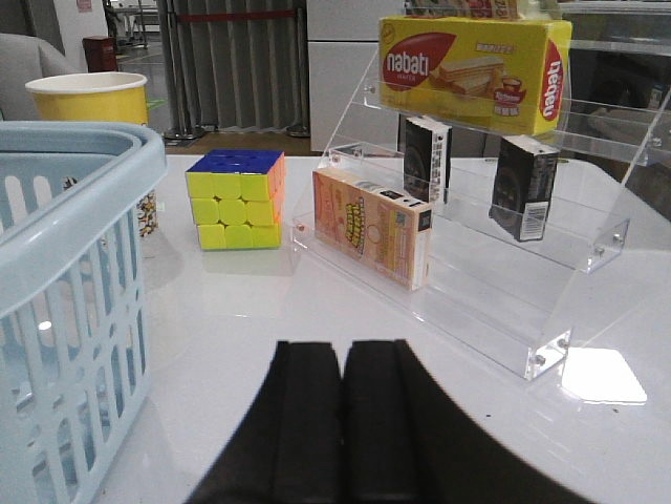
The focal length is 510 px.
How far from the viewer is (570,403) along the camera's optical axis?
36.2 centimetres

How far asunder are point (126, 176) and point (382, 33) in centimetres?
38.5

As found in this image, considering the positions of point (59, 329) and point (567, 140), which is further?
point (567, 140)

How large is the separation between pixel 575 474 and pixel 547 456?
0.69 inches

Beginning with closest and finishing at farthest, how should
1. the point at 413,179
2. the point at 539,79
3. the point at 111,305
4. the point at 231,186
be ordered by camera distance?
the point at 111,305 → the point at 539,79 → the point at 413,179 → the point at 231,186

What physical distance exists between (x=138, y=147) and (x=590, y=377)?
351 millimetres

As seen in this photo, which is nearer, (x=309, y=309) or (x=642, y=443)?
(x=642, y=443)

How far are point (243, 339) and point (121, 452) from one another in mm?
130

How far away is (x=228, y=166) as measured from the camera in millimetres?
563

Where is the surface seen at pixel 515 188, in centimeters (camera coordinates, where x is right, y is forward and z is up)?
(14.6, 41.3, 4.1)

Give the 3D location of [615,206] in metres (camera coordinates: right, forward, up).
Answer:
(0.202, 0.371, 0.024)

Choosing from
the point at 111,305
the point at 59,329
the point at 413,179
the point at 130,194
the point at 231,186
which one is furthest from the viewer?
the point at 231,186

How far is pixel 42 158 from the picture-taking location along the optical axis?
1.084 ft

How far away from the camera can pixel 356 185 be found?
1.691 feet

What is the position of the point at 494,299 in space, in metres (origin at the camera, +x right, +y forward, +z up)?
(0.152, 0.485, -0.056)

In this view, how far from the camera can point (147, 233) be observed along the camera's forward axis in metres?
0.615

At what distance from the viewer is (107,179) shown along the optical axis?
0.768ft

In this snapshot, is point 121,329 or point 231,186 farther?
point 231,186

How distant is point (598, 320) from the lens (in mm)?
454

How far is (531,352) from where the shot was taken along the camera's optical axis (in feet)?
1.234

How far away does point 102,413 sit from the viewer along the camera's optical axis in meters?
0.299

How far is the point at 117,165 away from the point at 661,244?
58.3 cm

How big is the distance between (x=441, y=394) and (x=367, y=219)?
1.386 feet
